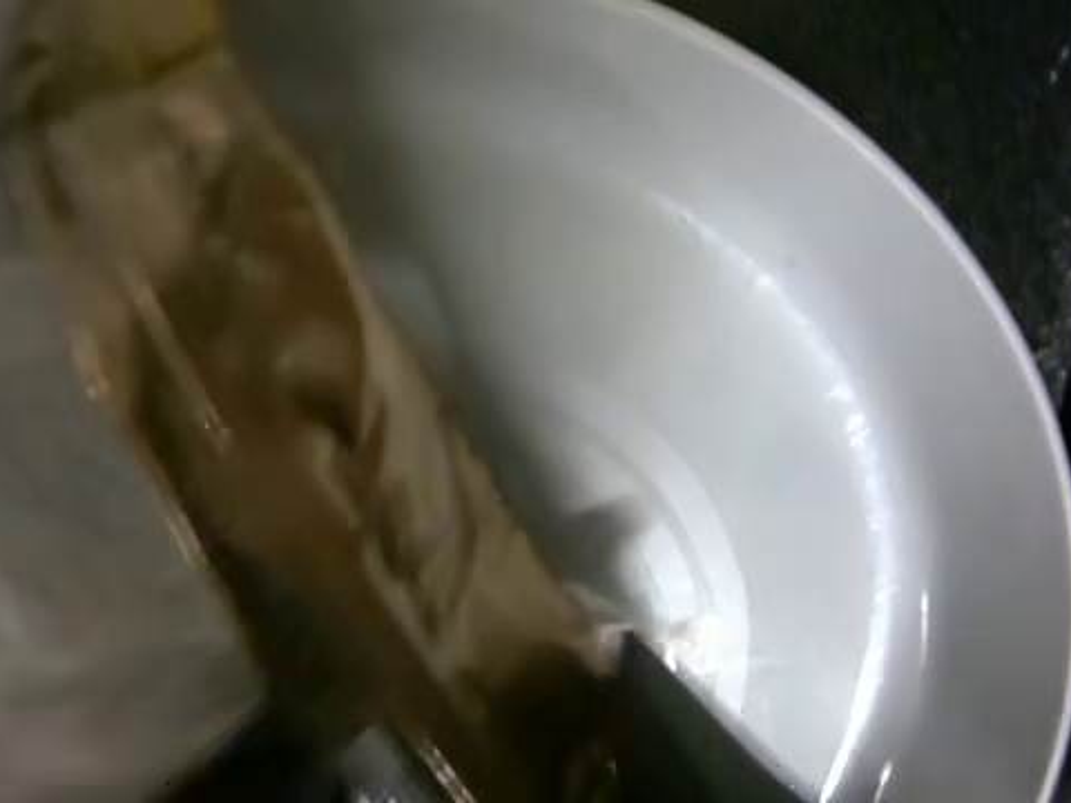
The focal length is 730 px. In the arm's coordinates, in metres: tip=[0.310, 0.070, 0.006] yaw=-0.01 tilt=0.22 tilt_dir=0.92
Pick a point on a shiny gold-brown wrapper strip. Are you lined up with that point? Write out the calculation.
Shiny gold-brown wrapper strip: at (291, 424)
Where the gripper would land: (483, 665)
Error right in the picture ~ -0.021 m
Error up in the picture ~ 0.035 m
Picture right, in the arm's axes = (cos(yaw), sin(yaw)) = (cos(-0.01), sin(-0.01)) = (1.000, -0.010)
Picture up, in the arm's axes = (-sin(yaw), cos(yaw)) = (0.010, 1.000)
Move = error right * picture right + error up * picture up = -0.021 * (1.000, -0.010) + 0.035 * (0.010, 1.000) = (-0.021, 0.035) m
New position = tip + move = (0.310, 0.070) + (-0.021, 0.035) = (0.289, 0.105) m
Length of the move = sqrt((-0.021)**2 + 0.035**2) = 0.041 m
Lined up (within 0.02 m)? 0.041 >= 0.02, so no
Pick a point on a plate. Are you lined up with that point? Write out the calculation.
Plate: at (826, 335)
Where the gripper would land: (483, 665)
Error right in the picture ~ 0.048 m
Error up in the picture ~ 0.041 m
Picture right, in the arm's axes = (cos(yaw), sin(yaw)) = (cos(-0.01), sin(-0.01)) = (1.000, -0.010)
Picture up, in the arm's axes = (-sin(yaw), cos(yaw)) = (0.010, 1.000)
Move = error right * picture right + error up * picture up = 0.048 * (1.000, -0.010) + 0.041 * (0.010, 1.000) = (0.048, 0.041) m
New position = tip + move = (0.310, 0.070) + (0.048, 0.041) = (0.358, 0.111) m
Length of the move = sqrt(0.048**2 + 0.041**2) = 0.063 m
Lined up (within 0.02 m)? 0.063 >= 0.02, so no
